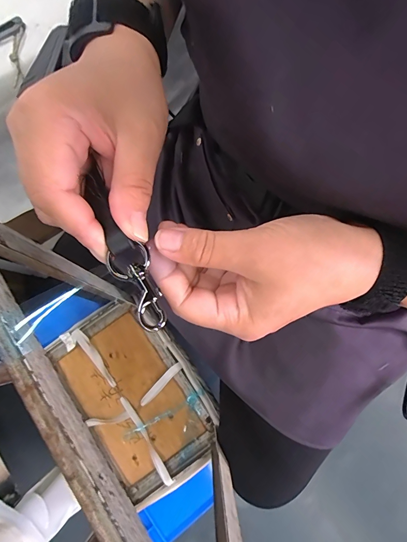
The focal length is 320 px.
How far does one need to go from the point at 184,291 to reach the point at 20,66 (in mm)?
436

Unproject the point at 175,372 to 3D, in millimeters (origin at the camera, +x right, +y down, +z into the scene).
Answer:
(-53, 191, 604)

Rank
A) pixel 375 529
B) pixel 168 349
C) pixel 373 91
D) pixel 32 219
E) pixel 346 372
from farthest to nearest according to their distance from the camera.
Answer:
pixel 375 529 > pixel 32 219 > pixel 168 349 > pixel 346 372 > pixel 373 91

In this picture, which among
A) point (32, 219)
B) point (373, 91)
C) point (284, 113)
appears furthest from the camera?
point (32, 219)

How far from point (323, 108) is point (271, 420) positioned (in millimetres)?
361

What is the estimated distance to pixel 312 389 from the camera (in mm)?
376

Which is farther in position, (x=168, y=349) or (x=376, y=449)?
(x=376, y=449)

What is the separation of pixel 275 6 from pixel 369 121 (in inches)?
2.62

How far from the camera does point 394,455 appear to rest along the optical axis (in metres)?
0.947

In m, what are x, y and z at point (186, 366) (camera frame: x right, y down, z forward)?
(-0.032, 0.179, 0.605)

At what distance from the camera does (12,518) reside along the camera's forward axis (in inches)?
15.48

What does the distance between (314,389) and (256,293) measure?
0.261 meters

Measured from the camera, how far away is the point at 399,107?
0.134m

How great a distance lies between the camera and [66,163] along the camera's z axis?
15.0 cm

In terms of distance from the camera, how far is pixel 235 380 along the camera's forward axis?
0.425 m

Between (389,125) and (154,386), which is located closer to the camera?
(389,125)

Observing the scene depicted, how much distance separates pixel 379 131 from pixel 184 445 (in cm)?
60.8

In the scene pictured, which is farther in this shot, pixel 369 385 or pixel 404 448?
pixel 404 448

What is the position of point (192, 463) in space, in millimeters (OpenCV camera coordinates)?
(-21, 351, 588)

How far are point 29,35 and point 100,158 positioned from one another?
388mm

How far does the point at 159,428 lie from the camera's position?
1.993 ft

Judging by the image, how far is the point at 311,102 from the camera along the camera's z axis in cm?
15.4

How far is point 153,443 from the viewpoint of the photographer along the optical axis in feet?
1.990
